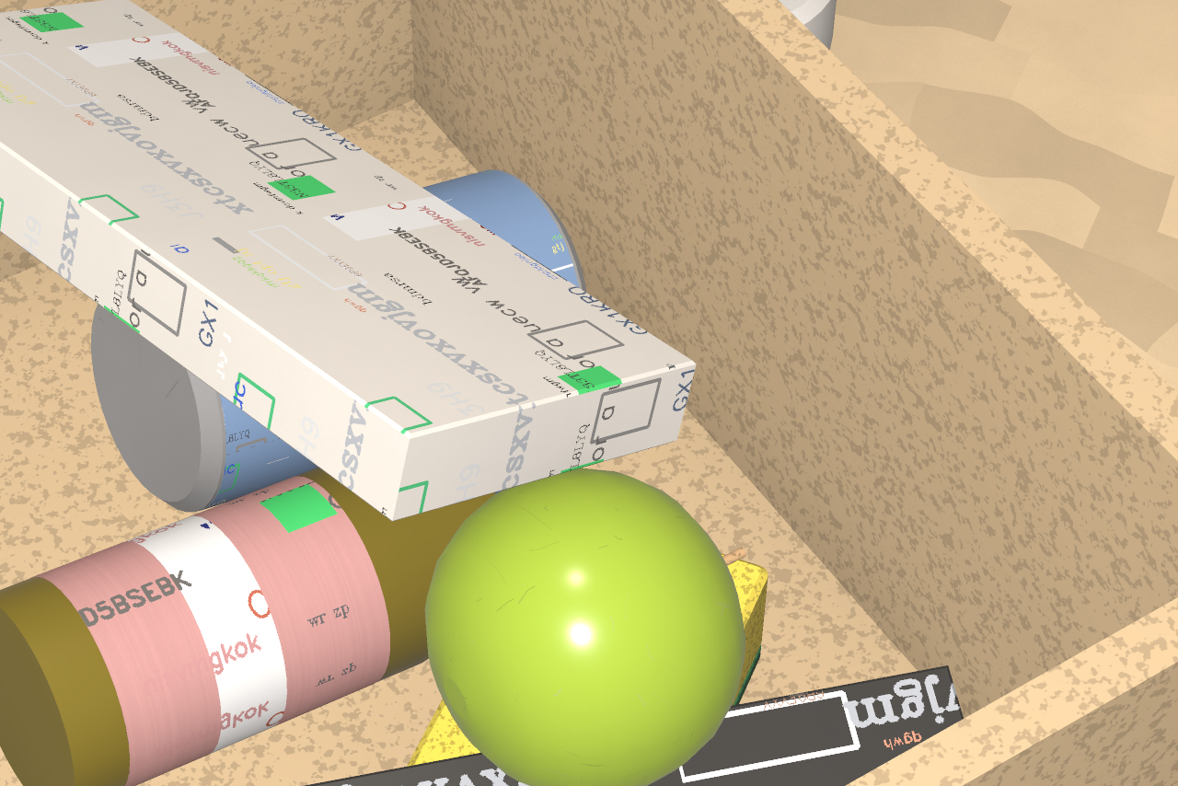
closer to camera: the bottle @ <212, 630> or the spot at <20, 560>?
bottle @ <212, 630>

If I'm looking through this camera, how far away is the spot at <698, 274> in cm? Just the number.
89.3

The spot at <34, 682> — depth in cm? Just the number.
75.8

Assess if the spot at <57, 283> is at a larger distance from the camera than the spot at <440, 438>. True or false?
true

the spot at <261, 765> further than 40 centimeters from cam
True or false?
true

